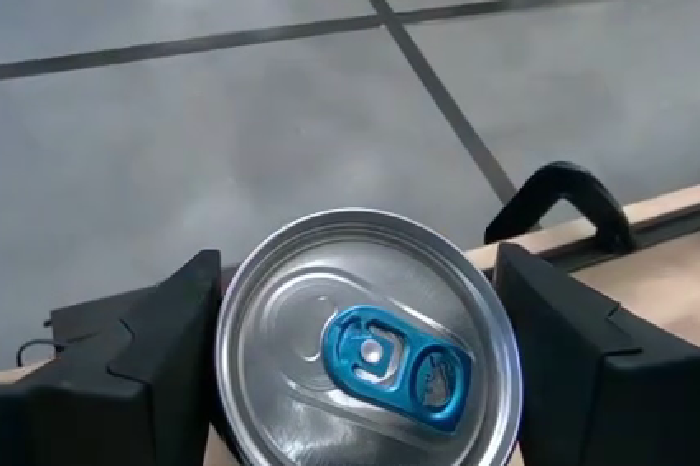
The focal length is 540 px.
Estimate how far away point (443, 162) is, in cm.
171.3
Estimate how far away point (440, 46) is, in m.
2.062
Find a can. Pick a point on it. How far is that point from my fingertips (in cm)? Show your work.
Where the fingertips would meet: at (341, 278), depth ≈ 11.0 cm
Can: at (371, 372), depth ≈ 8.5 cm
Ahead = object depth − fingertip depth = 8.5 − 11.0 = -2.5 cm
Right of the fingertips ≈ 0.3 cm
Down from the fingertips ≈ 1.1 cm
Total distance = √(ahead² + right² + down²) = √((-2.5)² + 0.3² + 1.1²) = 2.7 cm
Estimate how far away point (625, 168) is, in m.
1.795
